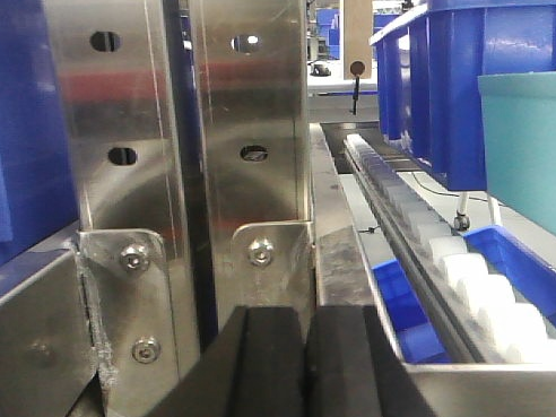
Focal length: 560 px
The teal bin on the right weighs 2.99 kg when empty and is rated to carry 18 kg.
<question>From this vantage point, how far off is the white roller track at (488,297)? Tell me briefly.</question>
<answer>The depth is 29.7 centimeters.</answer>
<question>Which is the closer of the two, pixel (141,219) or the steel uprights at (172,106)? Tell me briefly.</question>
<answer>The steel uprights at (172,106) is nearer.</answer>
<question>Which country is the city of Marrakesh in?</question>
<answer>Marrakesh is in Morocco.</answer>
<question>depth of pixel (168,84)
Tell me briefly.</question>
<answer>About 20.9 centimeters from the camera.</answer>
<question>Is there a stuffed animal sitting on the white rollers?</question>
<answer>No, there isn't one.</answer>
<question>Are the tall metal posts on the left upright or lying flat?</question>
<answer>Upright</answer>
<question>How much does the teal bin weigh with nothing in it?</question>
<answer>The teal bin weighs 2.99 kg when empty.</answer>
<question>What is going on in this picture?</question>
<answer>It is a close view of metal posts with slotted holes beside a track of white rollers, with blue and teal bins on the right.</answer>
